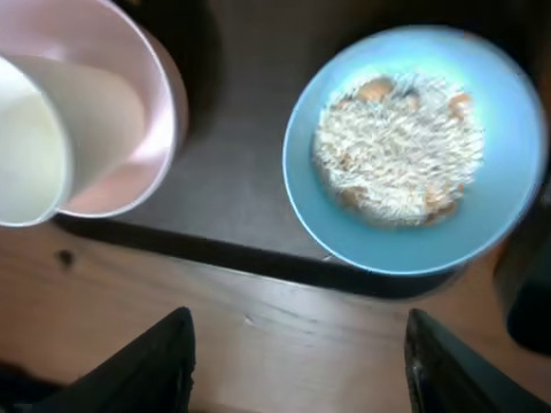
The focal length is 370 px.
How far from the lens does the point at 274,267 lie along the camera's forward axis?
0.260m

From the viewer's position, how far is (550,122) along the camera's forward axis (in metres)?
0.199

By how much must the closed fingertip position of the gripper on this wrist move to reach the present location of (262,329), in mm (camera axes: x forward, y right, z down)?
(193, -15, 61)

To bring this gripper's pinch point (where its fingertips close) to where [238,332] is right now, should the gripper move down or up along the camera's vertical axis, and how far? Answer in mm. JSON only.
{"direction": "down", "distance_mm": 64}

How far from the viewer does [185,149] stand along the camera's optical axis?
0.798ft

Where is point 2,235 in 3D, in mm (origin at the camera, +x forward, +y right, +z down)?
(299, -212, 23)

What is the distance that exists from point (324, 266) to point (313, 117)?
0.106 metres

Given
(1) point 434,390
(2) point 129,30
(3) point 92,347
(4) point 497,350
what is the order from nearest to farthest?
(1) point 434,390 → (2) point 129,30 → (4) point 497,350 → (3) point 92,347

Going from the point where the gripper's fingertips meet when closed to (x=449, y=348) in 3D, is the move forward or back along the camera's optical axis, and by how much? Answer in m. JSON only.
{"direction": "back", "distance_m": 0.021}

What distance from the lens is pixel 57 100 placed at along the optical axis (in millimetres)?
153

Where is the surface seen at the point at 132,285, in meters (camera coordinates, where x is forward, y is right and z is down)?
(0.295, -0.110, 0.061)

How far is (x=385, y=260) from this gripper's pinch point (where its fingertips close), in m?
0.121

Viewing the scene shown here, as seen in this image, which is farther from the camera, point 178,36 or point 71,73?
point 178,36

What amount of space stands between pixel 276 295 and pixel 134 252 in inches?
4.33

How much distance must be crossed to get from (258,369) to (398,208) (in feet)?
0.587

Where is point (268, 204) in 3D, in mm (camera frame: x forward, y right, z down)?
(247, -4, -1)

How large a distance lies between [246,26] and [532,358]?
0.294 metres

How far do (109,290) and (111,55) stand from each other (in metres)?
0.177

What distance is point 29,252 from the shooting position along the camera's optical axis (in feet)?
0.988

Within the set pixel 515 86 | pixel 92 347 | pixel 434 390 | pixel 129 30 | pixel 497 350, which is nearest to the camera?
pixel 434 390

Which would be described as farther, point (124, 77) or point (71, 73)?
point (124, 77)

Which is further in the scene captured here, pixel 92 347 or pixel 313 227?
pixel 92 347

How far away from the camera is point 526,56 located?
0.622 ft

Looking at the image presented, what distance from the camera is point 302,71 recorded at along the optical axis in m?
0.213

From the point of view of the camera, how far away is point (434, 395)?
0.266 feet

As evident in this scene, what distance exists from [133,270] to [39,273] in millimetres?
83

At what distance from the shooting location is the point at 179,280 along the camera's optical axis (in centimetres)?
28.5
